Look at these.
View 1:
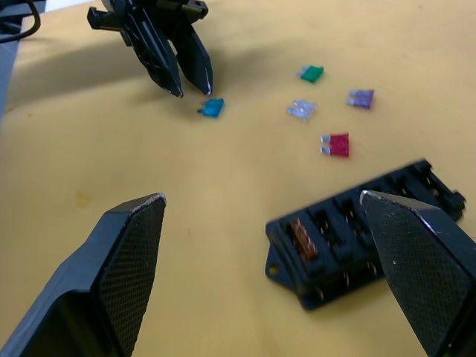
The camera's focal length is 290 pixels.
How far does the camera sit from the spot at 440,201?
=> 14.0 cm.
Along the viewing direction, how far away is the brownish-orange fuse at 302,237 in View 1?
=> 13.3 cm.
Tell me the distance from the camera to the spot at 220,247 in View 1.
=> 17.1 cm.
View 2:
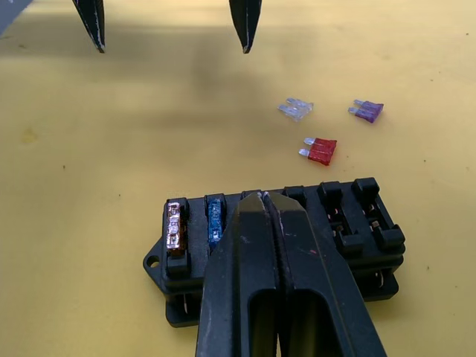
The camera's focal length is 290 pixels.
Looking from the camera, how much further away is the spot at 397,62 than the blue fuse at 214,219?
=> 12.3 cm.
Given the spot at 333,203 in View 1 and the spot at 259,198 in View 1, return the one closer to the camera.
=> The spot at 333,203 in View 1.
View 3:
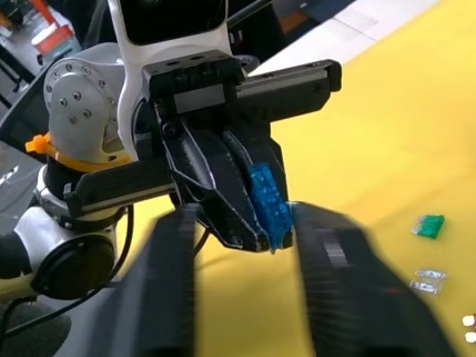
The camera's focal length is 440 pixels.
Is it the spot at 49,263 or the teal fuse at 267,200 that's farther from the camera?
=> The spot at 49,263.
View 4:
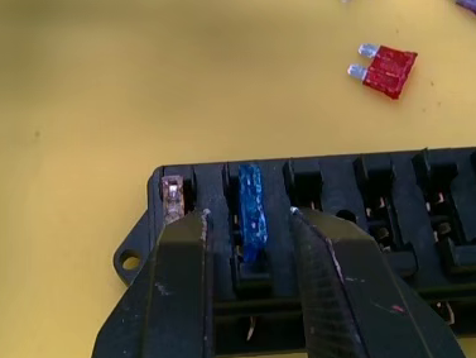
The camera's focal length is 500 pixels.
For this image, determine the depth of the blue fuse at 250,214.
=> 11.5 cm.
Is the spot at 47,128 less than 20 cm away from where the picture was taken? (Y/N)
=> Y.
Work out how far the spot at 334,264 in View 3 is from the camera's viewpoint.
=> 7.4 cm.
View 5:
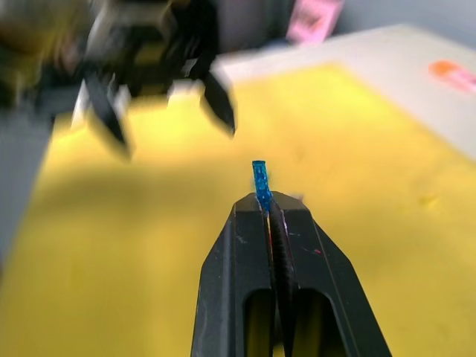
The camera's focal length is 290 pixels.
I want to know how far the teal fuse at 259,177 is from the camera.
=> 10.3 cm.
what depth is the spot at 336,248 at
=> 6.8 cm.
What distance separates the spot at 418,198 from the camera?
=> 30.3 cm.
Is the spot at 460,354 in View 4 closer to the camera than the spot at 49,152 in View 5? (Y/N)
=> Y.
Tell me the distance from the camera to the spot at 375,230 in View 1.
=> 9.9 cm.
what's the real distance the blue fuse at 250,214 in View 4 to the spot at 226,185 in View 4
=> 1.1 cm.
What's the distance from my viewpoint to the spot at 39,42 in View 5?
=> 26.1 cm.
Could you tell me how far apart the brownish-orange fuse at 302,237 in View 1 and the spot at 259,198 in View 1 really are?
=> 5.9 cm.
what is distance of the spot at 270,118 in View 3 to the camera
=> 18.2 cm.
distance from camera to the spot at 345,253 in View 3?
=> 7.7 cm.
